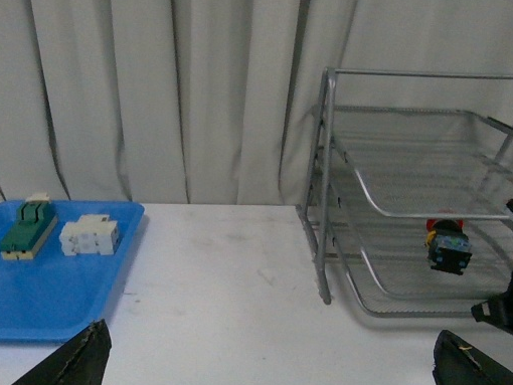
What's the minimum gripper opening that fits around the white terminal block (cm)? Round it. 9 cm.
What's the z-distance of the white terminal block from the camera (cm)? Round it. 60 cm.
Of the white table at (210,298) and the button, which is a longer way from the camera? The white table.
